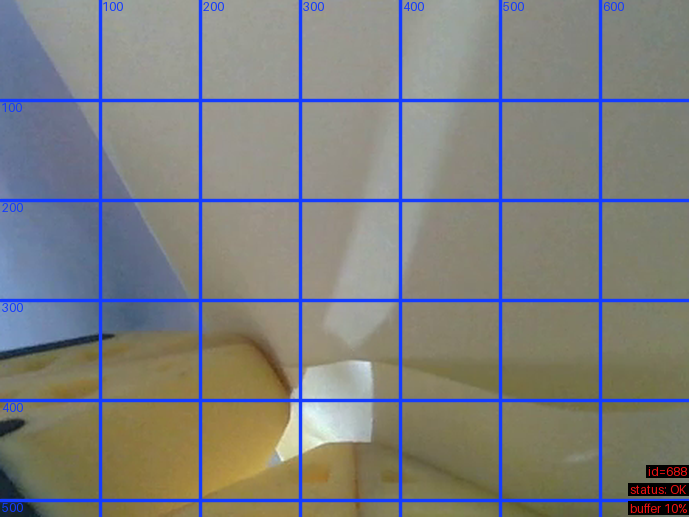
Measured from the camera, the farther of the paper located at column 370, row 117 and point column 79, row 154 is point column 79, row 154.
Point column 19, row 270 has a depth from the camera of 19.3 centimeters.
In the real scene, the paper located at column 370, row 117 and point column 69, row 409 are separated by 5.7 centimeters, point to point.
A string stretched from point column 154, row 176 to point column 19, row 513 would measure 5.3 centimeters.
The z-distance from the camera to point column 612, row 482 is 6.2 centimeters.
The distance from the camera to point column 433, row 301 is 6.8 centimeters.
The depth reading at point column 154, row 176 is 10.1 centimeters.
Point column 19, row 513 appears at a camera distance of 7.4 centimeters.
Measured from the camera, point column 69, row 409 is 8.3 centimeters away.
